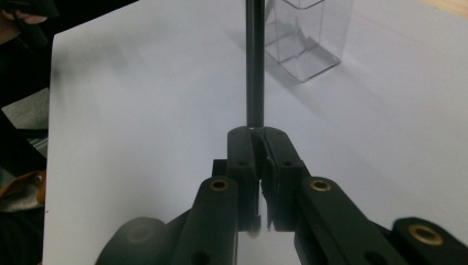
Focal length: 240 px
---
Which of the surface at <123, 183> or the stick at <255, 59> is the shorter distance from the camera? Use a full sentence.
Between the surface at <123, 183> and the stick at <255, 59>, the one more in the foreground is the stick at <255, 59>.
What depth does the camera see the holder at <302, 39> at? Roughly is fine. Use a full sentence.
The holder at <302, 39> lies at roughly 22 cm from the camera.
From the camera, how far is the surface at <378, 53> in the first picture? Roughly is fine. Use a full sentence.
The camera is separated from the surface at <378, 53> in the first picture by 27 cm.
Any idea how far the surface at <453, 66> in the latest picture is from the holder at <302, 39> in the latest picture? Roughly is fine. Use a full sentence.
The distance of the surface at <453, 66> in the latest picture from the holder at <302, 39> in the latest picture is about 16 cm.
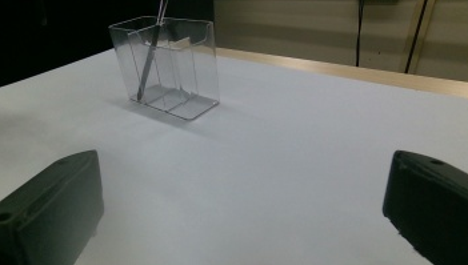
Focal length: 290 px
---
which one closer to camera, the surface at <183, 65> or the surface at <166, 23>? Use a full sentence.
Comparing how far the surface at <183, 65> and the surface at <166, 23> are from the camera, the nearer is the surface at <183, 65>.
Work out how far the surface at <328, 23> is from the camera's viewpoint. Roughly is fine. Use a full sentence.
As far as I can tell, the surface at <328, 23> is 143 cm from the camera.
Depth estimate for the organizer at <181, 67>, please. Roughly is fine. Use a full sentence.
As far as I can tell, the organizer at <181, 67> is 31 cm from the camera.
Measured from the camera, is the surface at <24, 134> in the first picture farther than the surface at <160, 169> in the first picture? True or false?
true
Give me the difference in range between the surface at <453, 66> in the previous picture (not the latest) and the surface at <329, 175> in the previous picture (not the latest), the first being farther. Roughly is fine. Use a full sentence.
Subtracting the depth of the surface at <329, 175> in the previous picture (not the latest) from that of the surface at <453, 66> in the previous picture (not the latest) gives 4 cm.
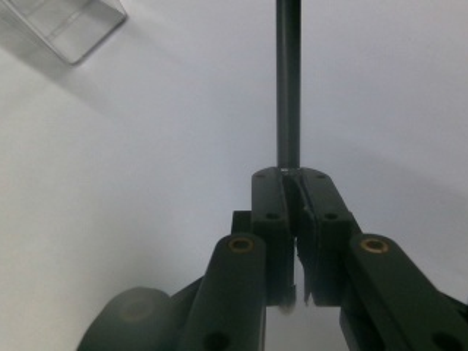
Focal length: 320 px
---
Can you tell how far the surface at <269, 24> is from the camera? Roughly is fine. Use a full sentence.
Seen from the camera, the surface at <269, 24> lies at a depth of 21 cm.
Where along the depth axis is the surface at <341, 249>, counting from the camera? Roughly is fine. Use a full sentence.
The depth at the surface at <341, 249> is 7 cm.
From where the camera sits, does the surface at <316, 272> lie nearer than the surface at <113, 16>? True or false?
true
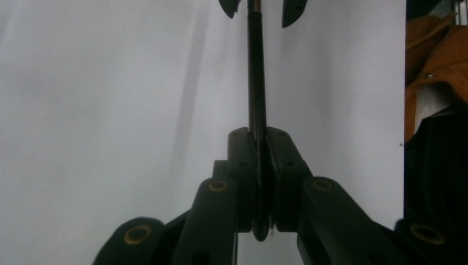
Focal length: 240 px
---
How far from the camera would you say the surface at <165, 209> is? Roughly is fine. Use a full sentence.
The distance between the camera and the surface at <165, 209> comes out to 14 cm.
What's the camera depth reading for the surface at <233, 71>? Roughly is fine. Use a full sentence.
The camera is separated from the surface at <233, 71> by 17 cm.
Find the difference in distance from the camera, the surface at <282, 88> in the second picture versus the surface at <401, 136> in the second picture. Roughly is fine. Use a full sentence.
How much farther the surface at <282, 88> in the second picture is than the surface at <401, 136> in the second picture from the camera: 11 cm.
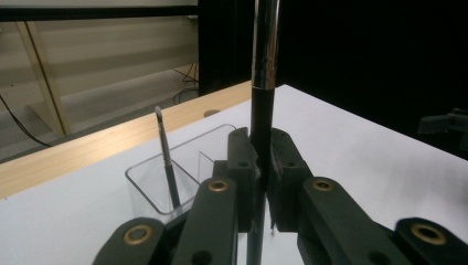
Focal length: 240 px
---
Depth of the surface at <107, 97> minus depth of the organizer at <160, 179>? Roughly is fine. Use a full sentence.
In this image, the surface at <107, 97> is behind the organizer at <160, 179> by roughly 142 cm.
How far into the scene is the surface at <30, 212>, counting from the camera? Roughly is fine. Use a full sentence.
The estimated depth of the surface at <30, 212> from the camera is 26 cm.
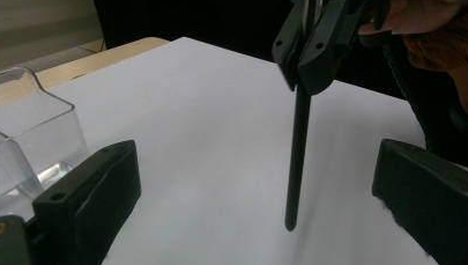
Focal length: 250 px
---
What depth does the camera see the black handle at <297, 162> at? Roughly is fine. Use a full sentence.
The depth of the black handle at <297, 162> is 14 cm.
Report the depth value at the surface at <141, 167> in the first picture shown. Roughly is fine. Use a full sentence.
Relative to the camera, the surface at <141, 167> in the first picture shown sits at a depth of 25 cm.
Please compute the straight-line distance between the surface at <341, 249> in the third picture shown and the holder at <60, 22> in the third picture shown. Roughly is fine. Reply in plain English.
Straight-line distance, the surface at <341, 249> in the third picture shown to the holder at <60, 22> in the third picture shown: 27 cm.
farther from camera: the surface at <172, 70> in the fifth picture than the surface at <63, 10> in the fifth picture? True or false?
true
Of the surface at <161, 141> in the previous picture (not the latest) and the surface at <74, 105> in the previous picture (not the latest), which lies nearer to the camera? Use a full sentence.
The surface at <161, 141> in the previous picture (not the latest) and the surface at <74, 105> in the previous picture (not the latest) differ in depth, and the closer of them is the surface at <161, 141> in the previous picture (not the latest).
